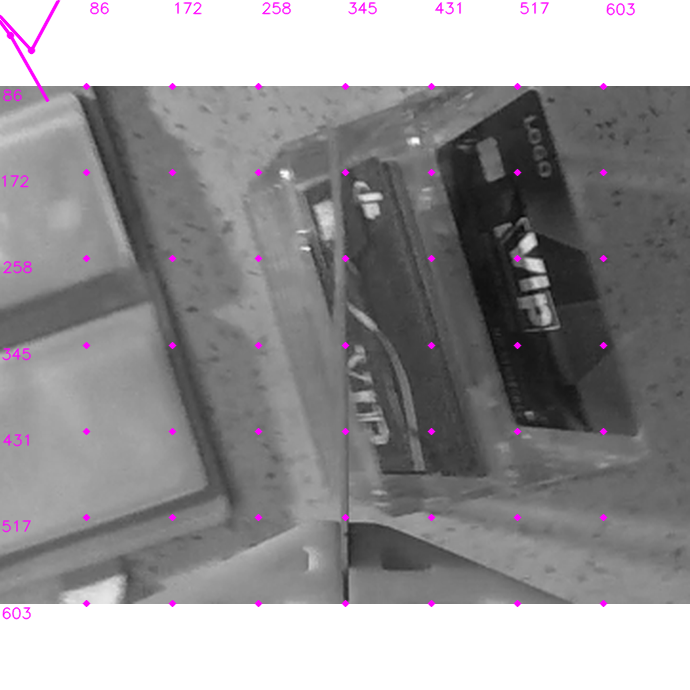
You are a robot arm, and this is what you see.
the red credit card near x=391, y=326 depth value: 204 millimetres
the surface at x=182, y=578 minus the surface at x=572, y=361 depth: 62 millimetres
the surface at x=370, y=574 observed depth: 78 millimetres
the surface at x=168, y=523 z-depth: 241 millimetres
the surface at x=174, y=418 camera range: 237 millimetres
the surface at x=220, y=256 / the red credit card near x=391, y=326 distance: 70 millimetres
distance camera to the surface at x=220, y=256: 243 millimetres
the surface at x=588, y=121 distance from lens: 236 millimetres
